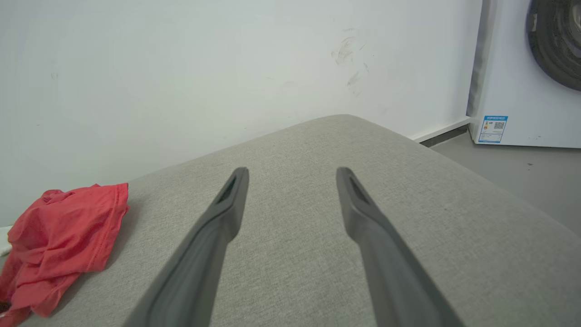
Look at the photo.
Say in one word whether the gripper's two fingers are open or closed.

Open

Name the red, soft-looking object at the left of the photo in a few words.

A piece of red fabric

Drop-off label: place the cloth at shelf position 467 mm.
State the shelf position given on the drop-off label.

The shelf position is 467 mm.

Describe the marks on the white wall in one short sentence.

The wall has a few faint grey-brown smudges and scuffs.

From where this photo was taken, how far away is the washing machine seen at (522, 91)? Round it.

65 cm.

